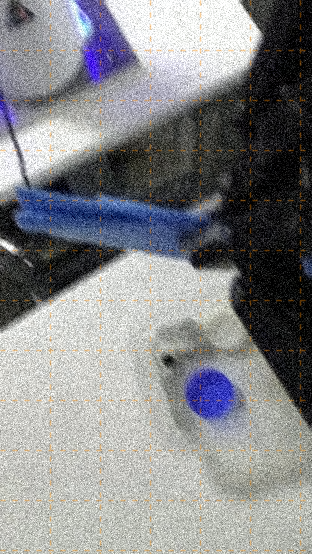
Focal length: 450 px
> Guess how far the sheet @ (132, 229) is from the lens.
16.4 cm
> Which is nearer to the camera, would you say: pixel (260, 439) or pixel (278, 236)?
pixel (278, 236)
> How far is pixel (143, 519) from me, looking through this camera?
35.2 cm
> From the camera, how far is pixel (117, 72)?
62.6 cm
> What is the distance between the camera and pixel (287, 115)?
9.9 cm
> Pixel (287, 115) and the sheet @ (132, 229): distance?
7.7 cm
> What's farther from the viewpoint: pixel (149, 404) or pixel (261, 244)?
pixel (149, 404)
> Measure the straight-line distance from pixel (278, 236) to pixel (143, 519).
32.8 cm
